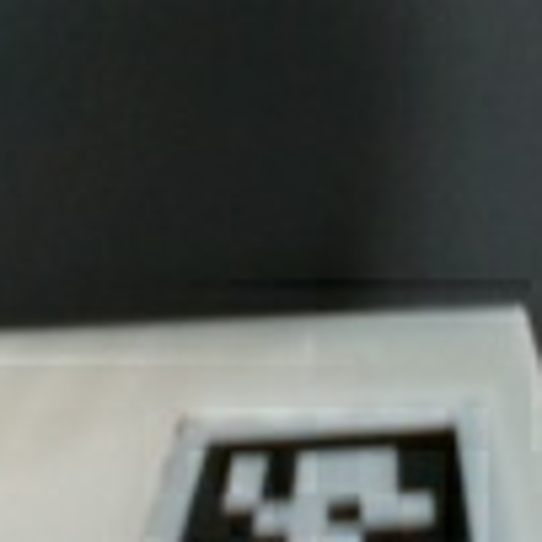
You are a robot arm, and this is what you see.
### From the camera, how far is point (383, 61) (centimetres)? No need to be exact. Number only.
10

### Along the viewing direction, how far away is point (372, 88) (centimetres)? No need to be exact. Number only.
10

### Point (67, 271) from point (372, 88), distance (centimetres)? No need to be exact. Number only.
4

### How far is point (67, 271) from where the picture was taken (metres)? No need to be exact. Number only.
0.11

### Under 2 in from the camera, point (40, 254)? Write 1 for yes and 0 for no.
0

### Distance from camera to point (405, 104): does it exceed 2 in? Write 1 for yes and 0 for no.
1

